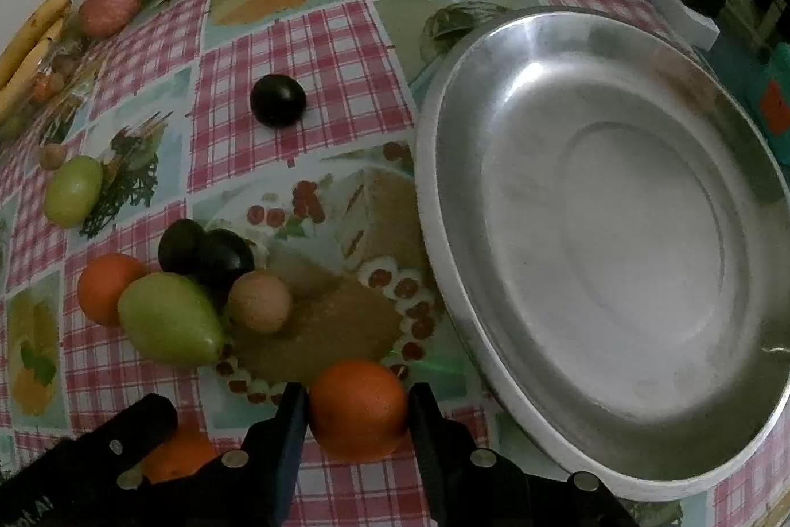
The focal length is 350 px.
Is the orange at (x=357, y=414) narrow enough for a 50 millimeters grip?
yes
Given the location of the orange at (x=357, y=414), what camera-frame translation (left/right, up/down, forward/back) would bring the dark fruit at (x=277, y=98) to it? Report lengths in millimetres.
right 37, then down 131, then back 38
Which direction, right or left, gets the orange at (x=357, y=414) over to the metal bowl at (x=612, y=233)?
right
